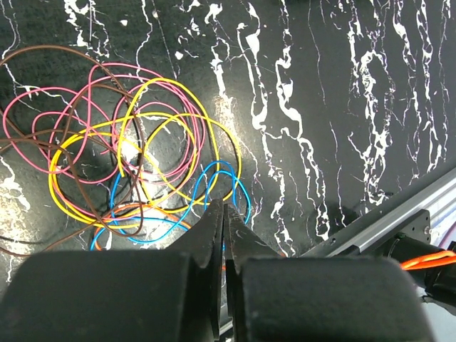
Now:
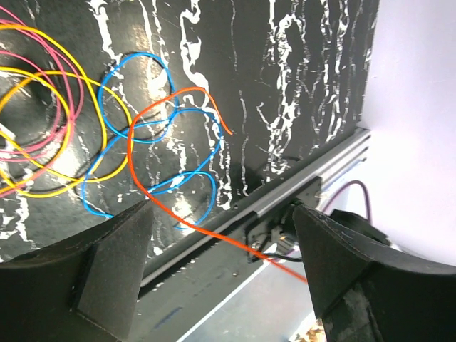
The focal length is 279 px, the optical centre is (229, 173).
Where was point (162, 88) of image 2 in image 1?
[263, 123]
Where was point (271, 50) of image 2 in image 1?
[356, 83]
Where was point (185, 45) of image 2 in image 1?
[280, 86]
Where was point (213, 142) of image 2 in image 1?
[308, 170]
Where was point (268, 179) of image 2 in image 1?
[367, 210]
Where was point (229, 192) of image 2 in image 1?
[327, 221]
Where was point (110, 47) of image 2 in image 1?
[224, 93]
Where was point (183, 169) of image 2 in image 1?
[283, 195]
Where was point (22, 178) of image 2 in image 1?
[160, 198]
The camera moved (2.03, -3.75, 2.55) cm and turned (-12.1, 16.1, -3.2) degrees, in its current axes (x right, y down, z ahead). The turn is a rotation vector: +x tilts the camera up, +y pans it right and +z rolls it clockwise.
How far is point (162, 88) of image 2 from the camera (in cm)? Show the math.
Same point in image 1: (263, 123)
Lens distortion: small
Without the rotation = (263, 123) rotated by (12.1, -16.1, 3.2) degrees = (188, 58)
Disparity in y = 58 - 88 = -30 px
Pixels from centre = 58 - 173 = -115 px
Depth = (focal length * move down - pixels from centre * move ahead) / disparity = (279 * (-3.75) - (-115) * 2.55) / (-30) = (-1046.25 - (-293.25)) / (-30) = -753 / (-30) = 25.1 cm
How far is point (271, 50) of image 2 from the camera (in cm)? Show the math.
Same point in image 1: (356, 83)
Lens distortion: small
Without the rotation = (356, 83) rotated by (12.1, -16.1, 3.2) degrees = (283, 29)
Disparity in y = 29 - 50 = -21 px
Pixels from centre = 29 - 173 = -144 px
Depth = (focal length * move down - pixels from centre * move ahead) / disparity = (279 * (-3.75) - (-144) * 2.55) / (-21) = (-1046.25 - (-367.2)) / (-21) = -679.05 / (-21) = 32.3 cm
